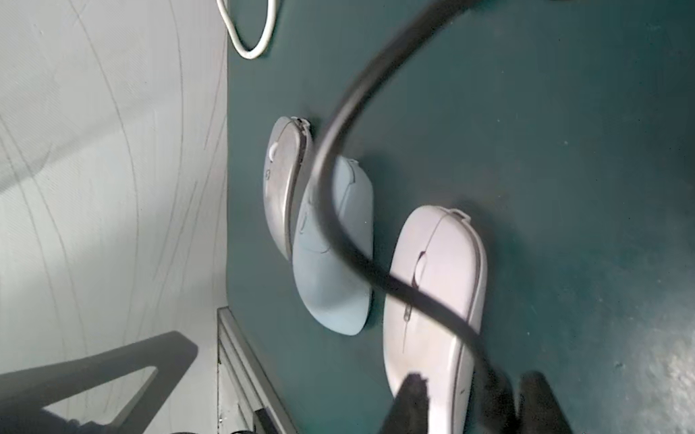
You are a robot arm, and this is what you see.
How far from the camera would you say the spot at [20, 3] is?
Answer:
Roughly 55.9 cm
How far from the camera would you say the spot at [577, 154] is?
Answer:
Roughly 14.9 cm
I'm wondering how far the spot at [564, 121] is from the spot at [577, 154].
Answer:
Roughly 1.3 cm
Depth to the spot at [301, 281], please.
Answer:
Roughly 29.1 cm
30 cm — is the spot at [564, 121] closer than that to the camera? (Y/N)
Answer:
Y
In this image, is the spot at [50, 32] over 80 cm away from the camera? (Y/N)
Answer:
N
